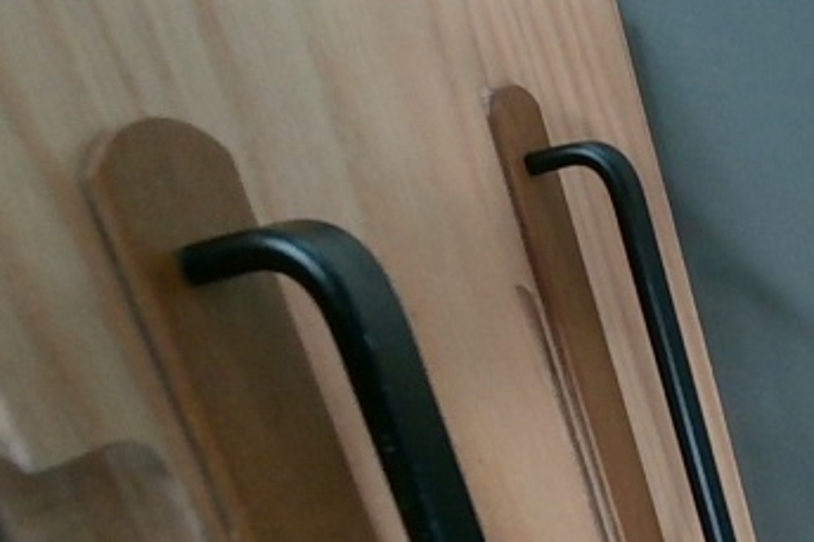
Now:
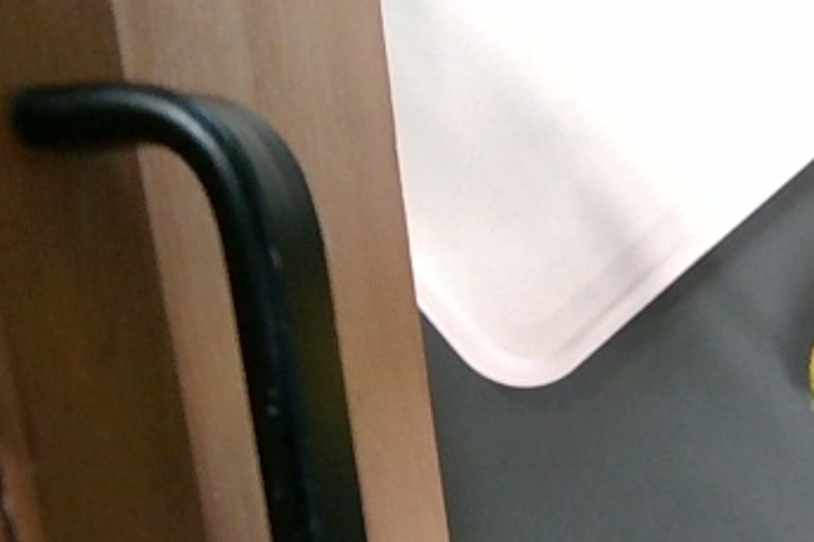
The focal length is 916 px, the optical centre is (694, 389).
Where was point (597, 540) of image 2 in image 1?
out of view
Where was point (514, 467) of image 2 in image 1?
out of view
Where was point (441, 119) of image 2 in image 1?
out of view
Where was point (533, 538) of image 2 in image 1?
out of view
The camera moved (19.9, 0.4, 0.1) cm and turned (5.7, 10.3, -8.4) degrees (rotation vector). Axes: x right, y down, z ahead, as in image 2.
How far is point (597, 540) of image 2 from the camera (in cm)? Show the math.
In image 1: out of view, so can't triangulate
Estimated depth ≈ 39.9 cm
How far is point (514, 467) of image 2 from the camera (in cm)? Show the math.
In image 1: out of view, so can't triangulate
Estimated depth ≈ 39.9 cm
